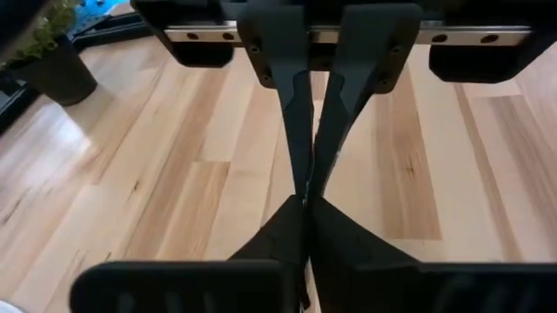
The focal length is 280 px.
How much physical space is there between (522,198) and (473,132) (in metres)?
0.07

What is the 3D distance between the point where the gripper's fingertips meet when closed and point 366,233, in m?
0.04

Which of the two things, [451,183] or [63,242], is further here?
[63,242]

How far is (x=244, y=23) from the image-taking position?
0.12m

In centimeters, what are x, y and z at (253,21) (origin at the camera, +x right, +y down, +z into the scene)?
(-1.1, -5.6, 11.5)

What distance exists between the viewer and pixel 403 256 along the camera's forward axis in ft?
0.20

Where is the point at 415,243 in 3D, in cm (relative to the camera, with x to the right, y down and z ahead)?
(9.4, 5.9, 19.5)

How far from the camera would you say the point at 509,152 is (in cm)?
22.0

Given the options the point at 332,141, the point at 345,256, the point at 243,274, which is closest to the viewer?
the point at 243,274

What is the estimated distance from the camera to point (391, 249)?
6.4 cm

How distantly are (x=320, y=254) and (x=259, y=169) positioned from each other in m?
0.19

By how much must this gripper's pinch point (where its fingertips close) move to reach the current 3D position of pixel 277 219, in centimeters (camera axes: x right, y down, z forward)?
(-1.1, -0.2, -2.8)

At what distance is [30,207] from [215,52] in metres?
0.30

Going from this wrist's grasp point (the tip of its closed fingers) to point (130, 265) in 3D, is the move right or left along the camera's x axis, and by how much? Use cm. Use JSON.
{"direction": "left", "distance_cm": 2.9}

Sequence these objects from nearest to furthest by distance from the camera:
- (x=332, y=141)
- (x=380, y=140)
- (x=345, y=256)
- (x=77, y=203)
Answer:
(x=345, y=256), (x=332, y=141), (x=380, y=140), (x=77, y=203)

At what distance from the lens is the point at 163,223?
25.5 centimetres

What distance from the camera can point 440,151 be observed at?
0.772 feet

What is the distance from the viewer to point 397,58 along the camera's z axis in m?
0.12

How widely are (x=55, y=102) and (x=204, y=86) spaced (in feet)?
0.90

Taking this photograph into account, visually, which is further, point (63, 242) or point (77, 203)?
point (77, 203)

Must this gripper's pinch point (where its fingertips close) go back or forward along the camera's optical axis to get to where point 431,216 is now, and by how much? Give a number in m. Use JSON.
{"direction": "forward", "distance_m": 0.095}

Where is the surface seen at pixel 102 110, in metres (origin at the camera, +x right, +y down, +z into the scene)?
(-0.255, -0.069, 0.400)

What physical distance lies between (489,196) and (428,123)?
8.1cm

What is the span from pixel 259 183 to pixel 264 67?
0.444 ft

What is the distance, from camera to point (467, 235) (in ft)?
0.63

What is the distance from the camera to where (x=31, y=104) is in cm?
46.2

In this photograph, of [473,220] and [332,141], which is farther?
[473,220]
